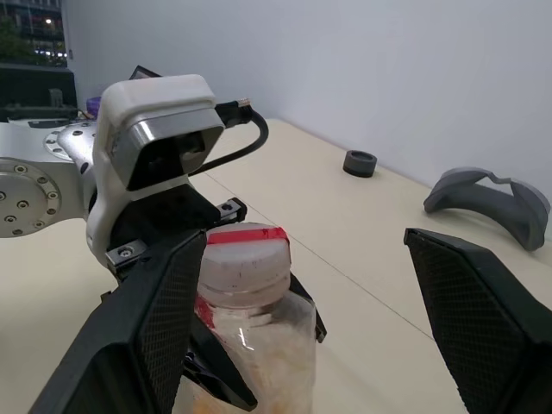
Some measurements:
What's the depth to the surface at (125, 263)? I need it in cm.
14.9 cm

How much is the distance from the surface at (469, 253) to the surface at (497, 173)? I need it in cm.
58.7 cm

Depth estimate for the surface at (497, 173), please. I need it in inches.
22.0 in

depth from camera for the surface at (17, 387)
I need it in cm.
22.8 cm

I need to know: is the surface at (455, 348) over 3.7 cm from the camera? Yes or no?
Yes

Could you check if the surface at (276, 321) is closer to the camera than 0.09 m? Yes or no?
No

